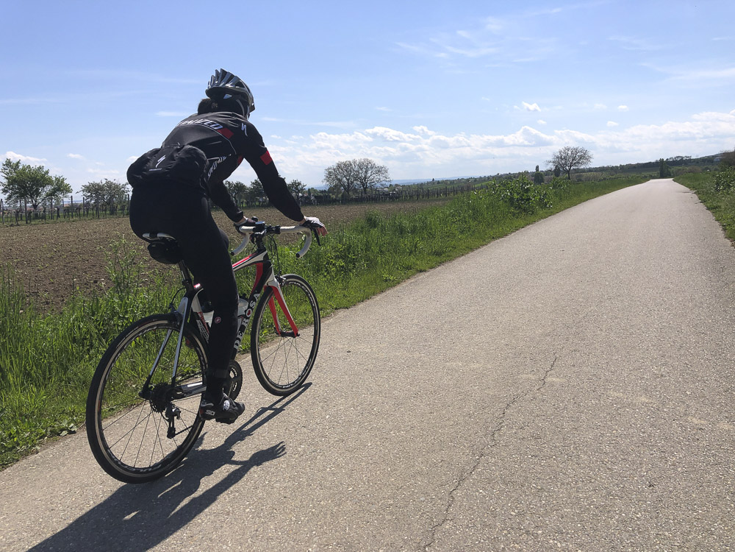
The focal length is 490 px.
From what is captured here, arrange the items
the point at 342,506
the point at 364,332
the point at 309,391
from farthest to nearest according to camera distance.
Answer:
the point at 364,332 → the point at 309,391 → the point at 342,506

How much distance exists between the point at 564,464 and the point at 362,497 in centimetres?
122

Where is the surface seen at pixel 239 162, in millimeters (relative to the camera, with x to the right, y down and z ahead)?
(-838, -746, 3248)

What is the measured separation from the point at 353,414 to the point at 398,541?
1.39 m

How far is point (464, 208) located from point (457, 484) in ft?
46.7

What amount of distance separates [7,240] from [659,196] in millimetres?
40047

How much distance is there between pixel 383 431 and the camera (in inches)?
134

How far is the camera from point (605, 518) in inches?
95.7

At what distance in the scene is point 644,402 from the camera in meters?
3.67

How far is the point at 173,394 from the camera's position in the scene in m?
2.99

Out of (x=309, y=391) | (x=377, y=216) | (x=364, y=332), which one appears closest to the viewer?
(x=309, y=391)

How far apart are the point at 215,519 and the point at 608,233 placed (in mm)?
13080

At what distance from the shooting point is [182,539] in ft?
7.88

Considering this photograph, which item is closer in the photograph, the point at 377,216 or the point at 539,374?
the point at 539,374

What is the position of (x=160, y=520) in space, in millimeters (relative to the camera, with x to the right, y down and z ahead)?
(-1066, 1259, 2547)

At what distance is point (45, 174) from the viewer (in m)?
72.4

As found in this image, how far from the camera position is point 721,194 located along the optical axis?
23266 mm

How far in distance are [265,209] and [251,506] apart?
5465 centimetres

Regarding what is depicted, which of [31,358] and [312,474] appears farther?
[31,358]

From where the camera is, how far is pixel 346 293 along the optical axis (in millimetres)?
7684

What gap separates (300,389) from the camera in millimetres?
4223

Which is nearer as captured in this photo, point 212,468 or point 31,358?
point 212,468

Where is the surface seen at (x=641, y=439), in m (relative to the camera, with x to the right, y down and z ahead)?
(1.75, 1.04, 3.16)
